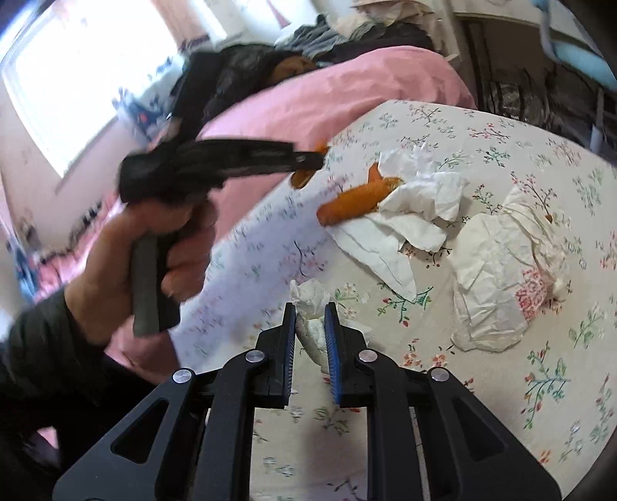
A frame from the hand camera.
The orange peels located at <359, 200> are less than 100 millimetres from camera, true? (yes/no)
no
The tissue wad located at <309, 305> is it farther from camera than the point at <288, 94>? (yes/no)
no
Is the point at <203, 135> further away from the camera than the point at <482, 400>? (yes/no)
yes
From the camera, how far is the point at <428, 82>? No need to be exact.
373 millimetres
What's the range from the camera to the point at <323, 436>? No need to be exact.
111 millimetres
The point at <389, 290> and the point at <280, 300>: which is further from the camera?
the point at <280, 300>
